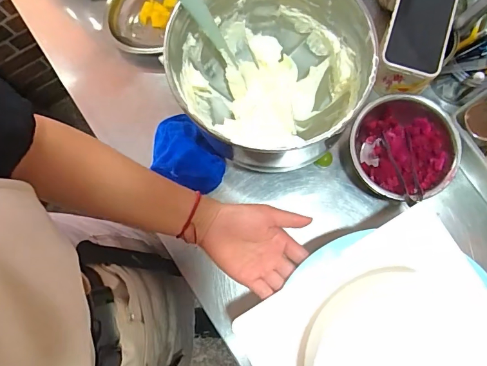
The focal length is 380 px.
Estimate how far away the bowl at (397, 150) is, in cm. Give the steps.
Edges: (348, 150), (461, 150)
True size: about 17.1 cm
Size in pixels = 461 - 348 = 113 px
Depth = focal length * true size / size in pixels = 380 * 17.1 / 113 = 57.5 cm
